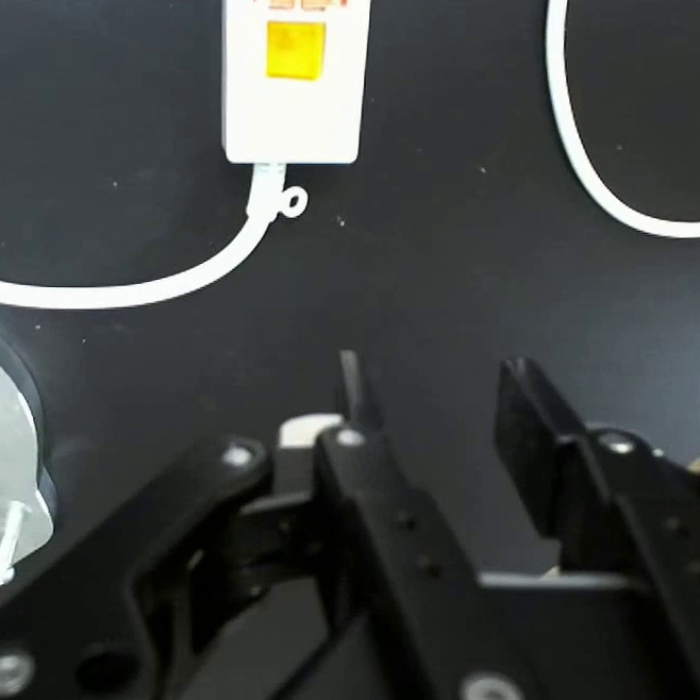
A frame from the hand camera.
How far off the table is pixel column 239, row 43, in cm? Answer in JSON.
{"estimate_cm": 3.7}
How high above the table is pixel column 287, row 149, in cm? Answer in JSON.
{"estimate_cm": 3.1}
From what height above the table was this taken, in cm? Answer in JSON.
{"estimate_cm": 31.8}
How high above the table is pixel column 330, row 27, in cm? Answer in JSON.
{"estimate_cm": 3.6}
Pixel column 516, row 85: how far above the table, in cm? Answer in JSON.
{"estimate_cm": 0.0}
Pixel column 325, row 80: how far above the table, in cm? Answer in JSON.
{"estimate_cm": 3.7}
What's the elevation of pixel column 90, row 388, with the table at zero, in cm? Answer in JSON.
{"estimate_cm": 0.0}
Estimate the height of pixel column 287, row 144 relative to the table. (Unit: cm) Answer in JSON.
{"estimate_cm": 3.2}
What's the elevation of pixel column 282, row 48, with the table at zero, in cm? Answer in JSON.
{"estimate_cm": 3.7}
